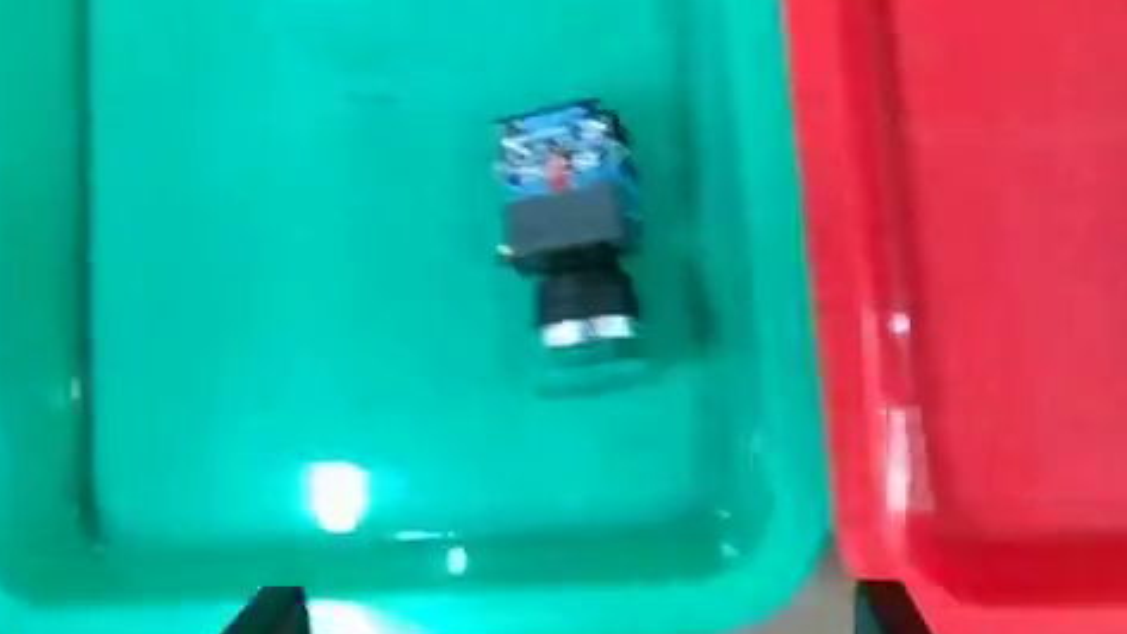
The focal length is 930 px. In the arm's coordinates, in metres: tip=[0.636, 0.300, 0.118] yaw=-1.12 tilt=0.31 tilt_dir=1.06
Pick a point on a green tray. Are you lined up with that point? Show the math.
Green tray: at (237, 263)
Going straight down, the gripper lands at: (683, 507)
Error right in the picture ≈ -0.145 m
Error up in the picture ≈ 0.075 m
Picture right, in the arm's axes = (cos(yaw), sin(yaw)) = (cos(-1.12), sin(-1.12)) = (0.436, -0.900)
Picture up, in the arm's axes = (-sin(yaw), cos(yaw)) = (0.900, 0.436)
Move = error right × picture right + error up × picture up = -0.145 × (0.436, -0.900) + 0.075 × (0.900, 0.436) = (0.004, 0.163) m
Goal = tip + move = (0.636, 0.300) + (0.004, 0.163) = (0.640, 0.463) m
Distance to move = √(0.004² + 0.163²) = 0.163 m
Lined up (within 0.02 m)? 0.163 ≥ 0.02, so no
